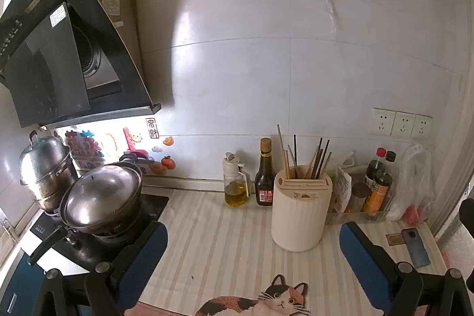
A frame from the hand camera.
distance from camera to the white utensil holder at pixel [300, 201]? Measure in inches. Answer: 18 in.
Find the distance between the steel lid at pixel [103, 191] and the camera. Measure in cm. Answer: 57 cm.
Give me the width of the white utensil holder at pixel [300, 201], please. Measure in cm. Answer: 14 cm.
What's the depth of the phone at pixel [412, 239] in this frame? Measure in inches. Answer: 21 in.
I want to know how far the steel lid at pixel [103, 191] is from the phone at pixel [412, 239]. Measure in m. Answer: 1.05 m.
